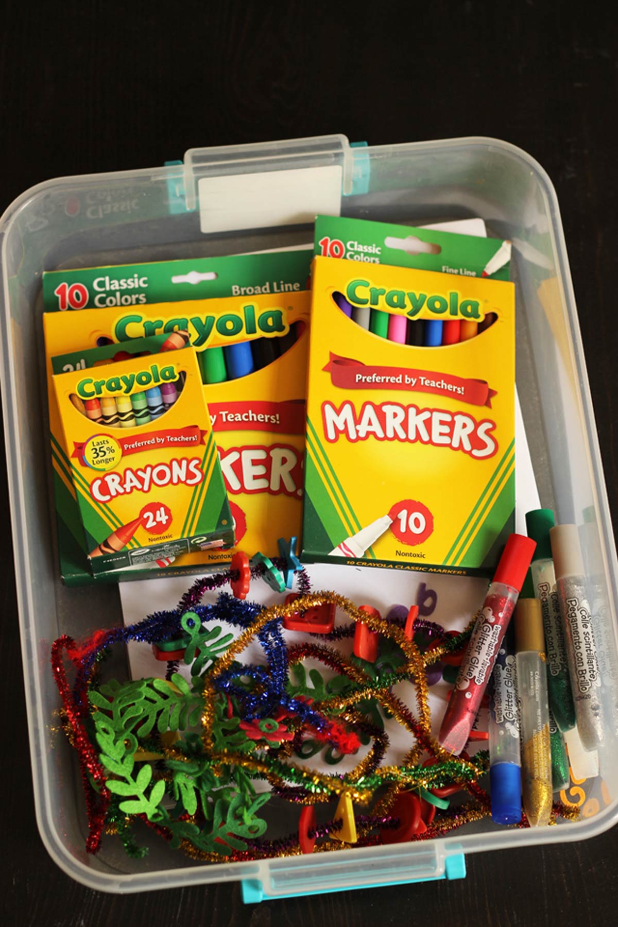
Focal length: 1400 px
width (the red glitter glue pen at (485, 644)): 1.4 cm
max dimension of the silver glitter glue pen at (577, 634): 10.8 cm
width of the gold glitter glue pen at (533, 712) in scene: 1.3 cm
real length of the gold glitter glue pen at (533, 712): 10.8 cm
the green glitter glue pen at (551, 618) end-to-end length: 10.9 cm
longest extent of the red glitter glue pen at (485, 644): 10.9 cm
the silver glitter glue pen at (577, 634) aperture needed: 1.3 cm
